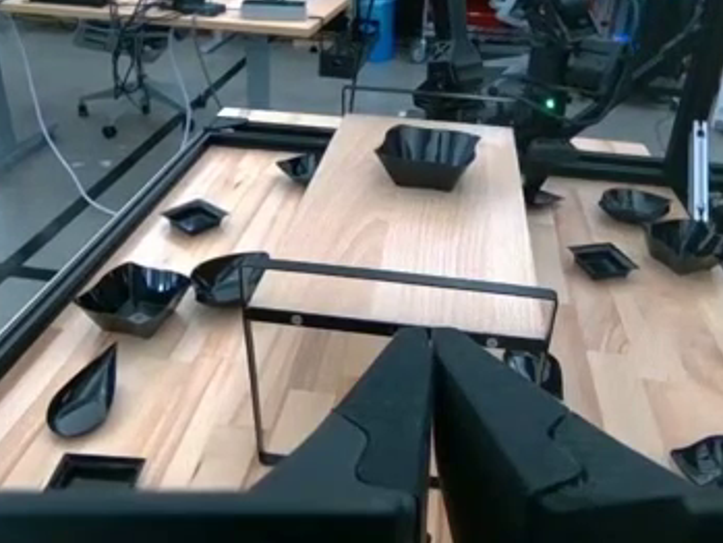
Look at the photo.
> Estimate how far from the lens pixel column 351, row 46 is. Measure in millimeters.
2479 mm
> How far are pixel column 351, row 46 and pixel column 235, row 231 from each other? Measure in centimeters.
183 cm
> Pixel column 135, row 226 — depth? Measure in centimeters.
83 cm
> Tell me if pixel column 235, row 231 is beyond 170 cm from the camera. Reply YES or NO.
NO
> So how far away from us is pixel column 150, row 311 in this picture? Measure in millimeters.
652 mm
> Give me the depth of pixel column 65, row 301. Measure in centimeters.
68 cm
